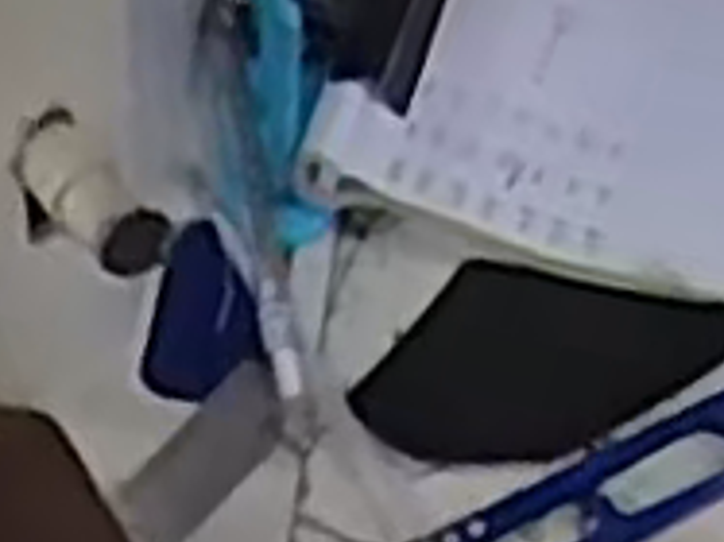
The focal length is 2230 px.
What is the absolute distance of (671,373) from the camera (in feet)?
1.60

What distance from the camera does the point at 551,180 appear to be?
0.51 metres

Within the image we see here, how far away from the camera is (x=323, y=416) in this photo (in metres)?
0.48

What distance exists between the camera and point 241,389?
0.49 meters

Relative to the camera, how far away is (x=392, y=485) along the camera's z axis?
0.47 meters

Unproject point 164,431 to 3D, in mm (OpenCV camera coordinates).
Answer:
(-42, 35, 487)

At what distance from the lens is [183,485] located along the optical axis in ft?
1.57

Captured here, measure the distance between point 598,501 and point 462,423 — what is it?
3.7 cm

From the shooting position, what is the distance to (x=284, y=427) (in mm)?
483

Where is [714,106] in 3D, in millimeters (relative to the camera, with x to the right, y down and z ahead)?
(83, -39, 523)

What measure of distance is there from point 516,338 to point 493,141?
0.05 meters

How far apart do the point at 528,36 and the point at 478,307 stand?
0.07 metres

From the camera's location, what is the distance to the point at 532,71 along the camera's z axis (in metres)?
0.53

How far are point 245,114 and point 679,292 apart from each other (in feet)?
0.38

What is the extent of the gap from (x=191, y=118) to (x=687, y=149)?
0.12 m

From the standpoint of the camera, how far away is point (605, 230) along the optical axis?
1.658 feet

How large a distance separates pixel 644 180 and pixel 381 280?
2.56 inches

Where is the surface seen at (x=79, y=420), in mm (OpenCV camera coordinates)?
(-60, 32, 482)
